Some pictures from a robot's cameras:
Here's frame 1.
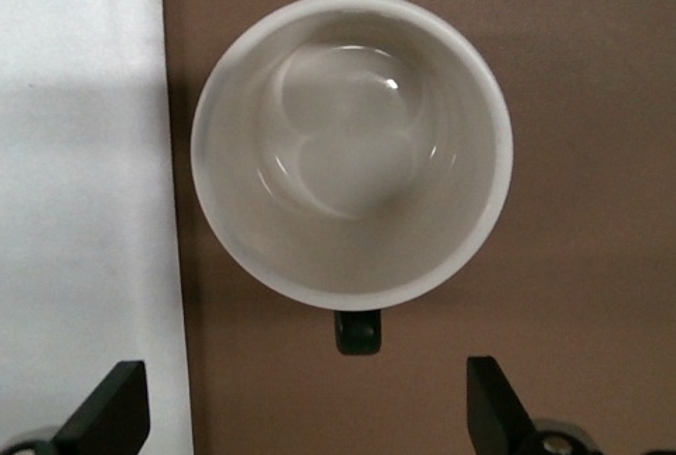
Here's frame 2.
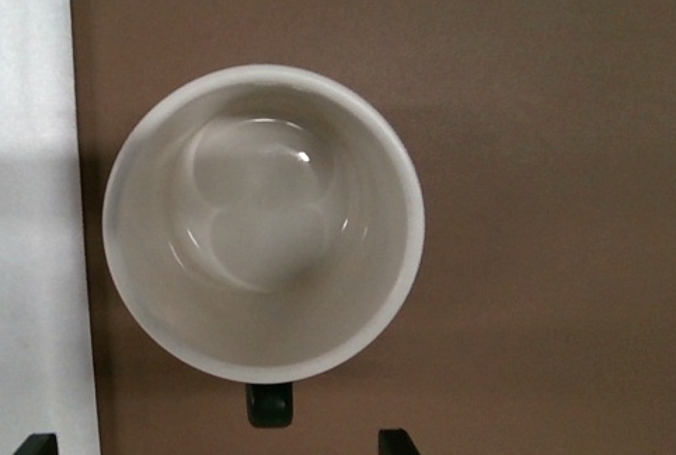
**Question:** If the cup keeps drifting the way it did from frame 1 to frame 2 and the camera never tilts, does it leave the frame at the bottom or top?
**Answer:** Bottom

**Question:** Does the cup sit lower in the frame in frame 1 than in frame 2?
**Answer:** No

